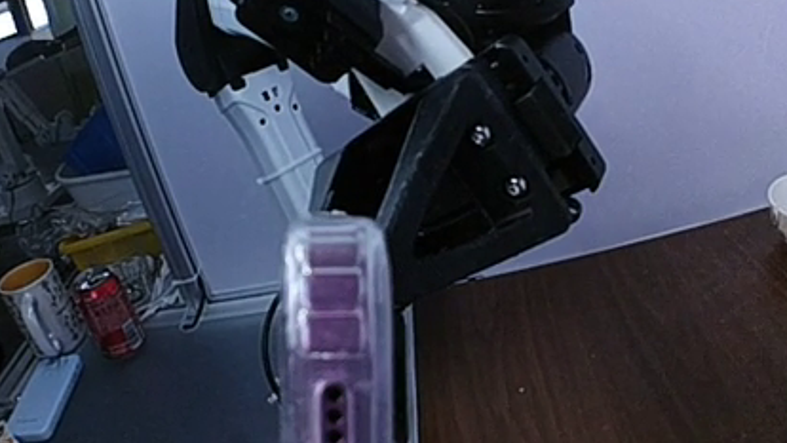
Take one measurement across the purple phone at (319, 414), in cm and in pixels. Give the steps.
Physical size: about 1.1 cm
Endpoints: (281, 415), (392, 413)
Size in pixels = sqrt((392 - 281)^2 + (415 - 413)^2) = 111 px
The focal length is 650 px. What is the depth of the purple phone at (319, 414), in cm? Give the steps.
Depth = focal length * physical size / size in pixels = 650 * 1.1 / 111 = 6.4 cm
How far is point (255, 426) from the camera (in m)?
0.613
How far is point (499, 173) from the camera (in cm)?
21.3
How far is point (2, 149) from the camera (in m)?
1.285
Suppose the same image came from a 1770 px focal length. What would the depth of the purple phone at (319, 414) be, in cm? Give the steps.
Depth = focal length * physical size / size in pixels = 1770 * 1.1 / 111 = 17.5 cm
